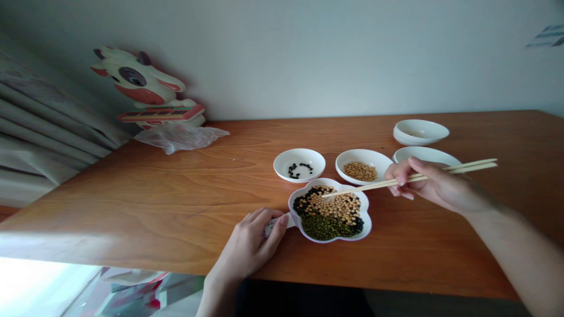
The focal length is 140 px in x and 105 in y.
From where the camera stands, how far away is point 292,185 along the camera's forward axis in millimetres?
336

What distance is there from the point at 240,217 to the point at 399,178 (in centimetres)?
29.4

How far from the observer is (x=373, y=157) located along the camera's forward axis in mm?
298

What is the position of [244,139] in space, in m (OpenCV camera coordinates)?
(-0.128, -0.090, 0.497)

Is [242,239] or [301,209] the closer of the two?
[242,239]

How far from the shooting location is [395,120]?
0.490 metres

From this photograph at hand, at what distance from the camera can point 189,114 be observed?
50.3cm

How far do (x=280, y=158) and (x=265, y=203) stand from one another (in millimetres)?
136

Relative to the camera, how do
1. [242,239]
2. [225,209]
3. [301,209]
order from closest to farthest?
[242,239] < [301,209] < [225,209]

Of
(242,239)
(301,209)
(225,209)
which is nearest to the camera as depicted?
(242,239)

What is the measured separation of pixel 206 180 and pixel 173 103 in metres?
0.437

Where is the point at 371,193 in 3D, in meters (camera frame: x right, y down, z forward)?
(0.194, 0.101, 0.285)

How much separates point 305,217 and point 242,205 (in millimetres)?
139

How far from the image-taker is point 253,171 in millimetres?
381

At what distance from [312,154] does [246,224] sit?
8.71 inches

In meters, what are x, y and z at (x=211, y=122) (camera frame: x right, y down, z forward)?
(-0.297, -0.204, 0.621)

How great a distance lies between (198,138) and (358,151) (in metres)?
0.493

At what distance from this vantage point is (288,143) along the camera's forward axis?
0.449 meters

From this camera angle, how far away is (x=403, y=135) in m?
0.357

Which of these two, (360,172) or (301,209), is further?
(360,172)

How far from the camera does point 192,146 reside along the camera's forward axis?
492mm

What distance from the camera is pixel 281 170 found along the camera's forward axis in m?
0.339
